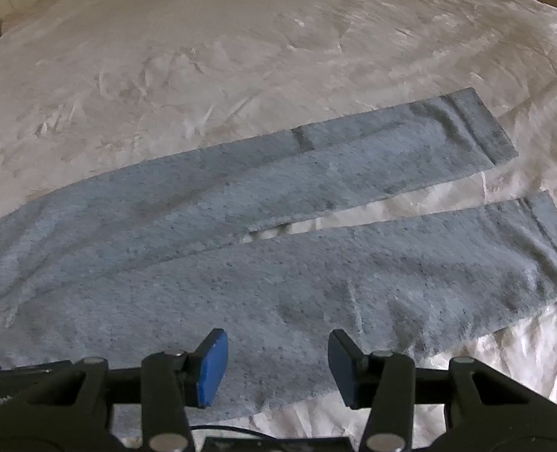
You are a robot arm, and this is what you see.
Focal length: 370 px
### Is pixel <345, 307> farther from the camera than pixel <432, 57>? Reply YES or NO.
NO.

### What distance is pixel <516, 3> from the camera at?
Approximately 58 centimetres.

### Tell me the distance from the viewpoint to pixel <94, 239>.
Approximately 44 centimetres.

